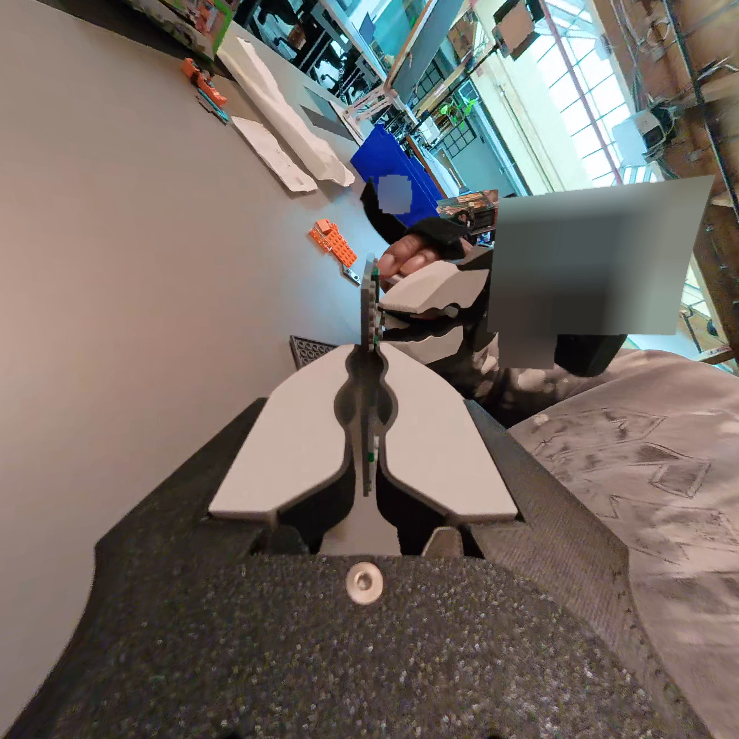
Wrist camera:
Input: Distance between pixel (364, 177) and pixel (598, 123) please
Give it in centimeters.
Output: 600.0 cm
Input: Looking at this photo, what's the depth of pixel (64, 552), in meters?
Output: 0.110 m
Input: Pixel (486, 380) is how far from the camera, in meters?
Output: 0.455 m
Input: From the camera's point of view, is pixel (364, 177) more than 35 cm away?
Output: yes
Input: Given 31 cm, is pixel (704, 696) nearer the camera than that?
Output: yes
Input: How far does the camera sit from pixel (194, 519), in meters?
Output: 0.061 m
